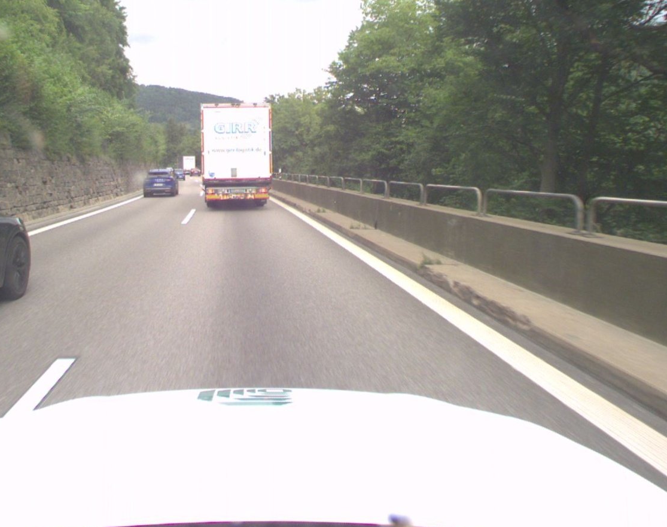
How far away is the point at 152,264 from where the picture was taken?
9196 millimetres

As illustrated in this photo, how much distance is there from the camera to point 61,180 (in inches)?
789

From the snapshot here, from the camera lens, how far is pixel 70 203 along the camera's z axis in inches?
816

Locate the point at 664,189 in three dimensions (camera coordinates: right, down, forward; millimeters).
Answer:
(10260, -2439, 20285)

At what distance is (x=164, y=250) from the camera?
35.5ft

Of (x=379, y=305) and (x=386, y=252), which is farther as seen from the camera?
(x=386, y=252)

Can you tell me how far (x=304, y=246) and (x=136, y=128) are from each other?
108 ft

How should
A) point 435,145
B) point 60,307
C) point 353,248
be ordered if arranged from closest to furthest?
point 60,307
point 353,248
point 435,145

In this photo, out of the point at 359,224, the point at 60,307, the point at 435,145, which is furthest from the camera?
the point at 435,145

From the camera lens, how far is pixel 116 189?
30.6m

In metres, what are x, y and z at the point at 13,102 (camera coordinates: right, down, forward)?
(-9.64, -4.66, 15.70)

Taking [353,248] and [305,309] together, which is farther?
[353,248]

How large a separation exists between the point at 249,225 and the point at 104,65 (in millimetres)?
65942

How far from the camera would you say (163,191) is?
30.9 meters

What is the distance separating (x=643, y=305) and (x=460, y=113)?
58.9 ft

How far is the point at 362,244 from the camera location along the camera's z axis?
12.1m

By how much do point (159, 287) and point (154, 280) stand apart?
2.05 feet

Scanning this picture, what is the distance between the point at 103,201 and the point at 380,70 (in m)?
15.3

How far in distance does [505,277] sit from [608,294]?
6.47ft

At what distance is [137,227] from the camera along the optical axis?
1508 centimetres

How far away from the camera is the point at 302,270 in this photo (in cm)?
900

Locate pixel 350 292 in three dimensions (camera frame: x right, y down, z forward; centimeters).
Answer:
(16, 33, 739)
